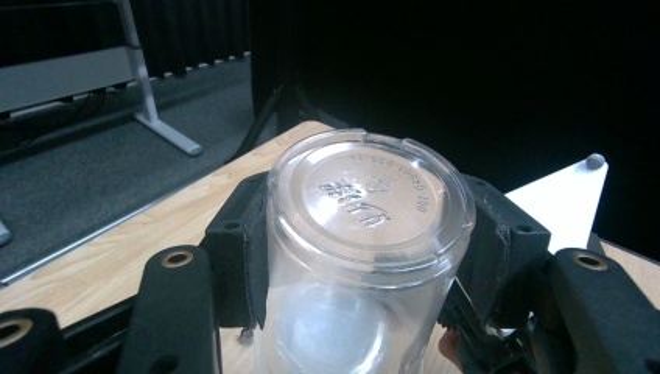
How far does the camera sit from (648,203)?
702 mm

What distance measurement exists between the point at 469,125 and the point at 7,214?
154.9cm

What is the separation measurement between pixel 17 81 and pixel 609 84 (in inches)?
71.67

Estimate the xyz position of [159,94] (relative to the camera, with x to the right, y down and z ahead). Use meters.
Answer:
(-1.014, -0.554, 2.001)

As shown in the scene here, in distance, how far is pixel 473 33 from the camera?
32.42 inches

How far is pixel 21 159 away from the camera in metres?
1.405

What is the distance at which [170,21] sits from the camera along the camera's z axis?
203.4 centimetres

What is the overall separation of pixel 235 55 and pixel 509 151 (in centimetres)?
223.3

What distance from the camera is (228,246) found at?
0.073 m

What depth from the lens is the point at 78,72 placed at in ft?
4.510

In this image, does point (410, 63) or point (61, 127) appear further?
point (61, 127)

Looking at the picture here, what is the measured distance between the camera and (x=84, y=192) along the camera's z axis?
4.221 ft

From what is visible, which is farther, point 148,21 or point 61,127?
point 148,21

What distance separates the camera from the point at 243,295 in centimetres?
7.6

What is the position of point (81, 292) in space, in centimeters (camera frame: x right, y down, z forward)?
(-24.9, 10.5, 33.6)

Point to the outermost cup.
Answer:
[371, 194]

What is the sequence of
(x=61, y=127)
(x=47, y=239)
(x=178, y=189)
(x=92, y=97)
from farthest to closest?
1. (x=92, y=97)
2. (x=61, y=127)
3. (x=178, y=189)
4. (x=47, y=239)

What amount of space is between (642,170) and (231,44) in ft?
8.036
